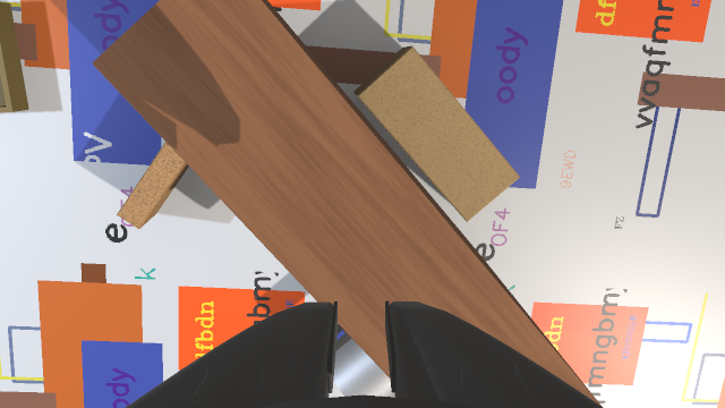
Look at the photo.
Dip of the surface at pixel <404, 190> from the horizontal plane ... 0 degrees
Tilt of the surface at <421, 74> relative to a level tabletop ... 0 degrees
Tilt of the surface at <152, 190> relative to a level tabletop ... 0 degrees
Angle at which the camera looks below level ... 76 degrees
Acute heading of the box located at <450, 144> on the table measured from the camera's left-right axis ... 49 degrees
